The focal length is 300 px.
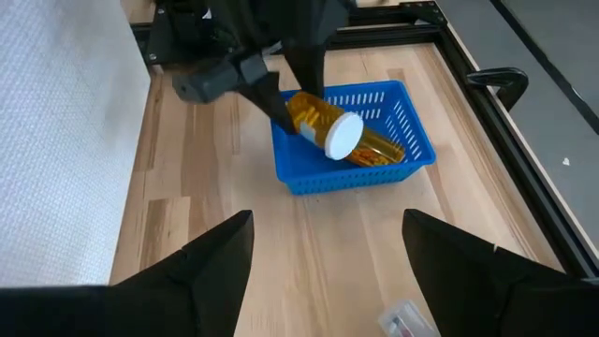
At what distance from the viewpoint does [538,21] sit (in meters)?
2.02

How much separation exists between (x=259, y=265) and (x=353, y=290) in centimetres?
9.1

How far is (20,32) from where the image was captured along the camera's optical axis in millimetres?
189

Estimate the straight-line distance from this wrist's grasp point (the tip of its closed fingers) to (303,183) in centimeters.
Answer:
19.3

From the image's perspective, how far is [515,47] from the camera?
1875 mm

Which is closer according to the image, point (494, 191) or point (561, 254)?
point (561, 254)

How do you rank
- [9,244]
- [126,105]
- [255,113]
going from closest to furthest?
[9,244] → [126,105] → [255,113]

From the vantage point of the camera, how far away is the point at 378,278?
0.949 feet

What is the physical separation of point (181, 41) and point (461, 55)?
1.322 ft

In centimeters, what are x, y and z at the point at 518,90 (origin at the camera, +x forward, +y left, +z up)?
(40.2, -28.3, 10.6)

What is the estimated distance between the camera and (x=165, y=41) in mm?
435

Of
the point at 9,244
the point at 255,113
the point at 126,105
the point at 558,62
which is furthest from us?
the point at 558,62

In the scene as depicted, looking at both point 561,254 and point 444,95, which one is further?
point 444,95

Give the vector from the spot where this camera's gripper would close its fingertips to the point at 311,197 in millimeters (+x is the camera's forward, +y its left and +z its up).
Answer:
(224, 5, -11)

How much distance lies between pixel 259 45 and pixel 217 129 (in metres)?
0.17

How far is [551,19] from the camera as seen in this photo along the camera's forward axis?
2.03 metres

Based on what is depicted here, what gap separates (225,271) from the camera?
0.251 ft

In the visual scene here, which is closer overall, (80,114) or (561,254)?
(80,114)

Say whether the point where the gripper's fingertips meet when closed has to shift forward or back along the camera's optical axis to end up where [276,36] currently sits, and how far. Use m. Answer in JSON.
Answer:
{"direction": "forward", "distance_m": 0.131}

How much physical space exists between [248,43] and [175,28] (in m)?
0.24

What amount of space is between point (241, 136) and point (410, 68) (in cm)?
26.4

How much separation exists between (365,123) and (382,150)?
69mm

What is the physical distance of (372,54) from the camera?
0.46 metres

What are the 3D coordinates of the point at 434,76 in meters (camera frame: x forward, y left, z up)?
(0.437, -0.185, 0.135)

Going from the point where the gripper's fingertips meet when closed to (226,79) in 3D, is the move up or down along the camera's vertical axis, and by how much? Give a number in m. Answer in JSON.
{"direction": "up", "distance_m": 0.085}

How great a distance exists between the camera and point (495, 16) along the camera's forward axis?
205.0 centimetres

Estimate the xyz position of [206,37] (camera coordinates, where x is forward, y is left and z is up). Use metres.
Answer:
(0.431, 0.142, 0.188)
